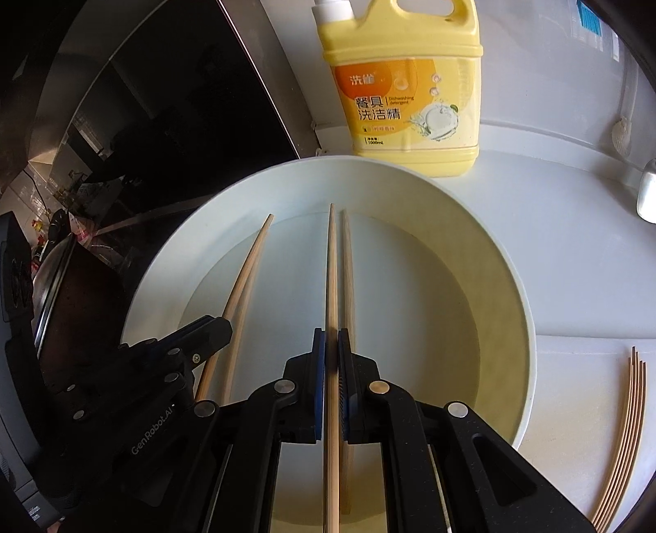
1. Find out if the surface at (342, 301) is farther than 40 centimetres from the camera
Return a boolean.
False
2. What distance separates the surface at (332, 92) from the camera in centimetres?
25.2 centimetres.
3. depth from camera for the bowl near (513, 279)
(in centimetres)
10.1 centimetres.
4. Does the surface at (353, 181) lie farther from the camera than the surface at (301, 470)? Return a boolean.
True
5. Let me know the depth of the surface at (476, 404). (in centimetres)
12.3 centimetres.
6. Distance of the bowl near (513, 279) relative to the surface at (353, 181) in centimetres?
13.7 centimetres.
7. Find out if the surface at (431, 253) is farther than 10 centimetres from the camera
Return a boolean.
True
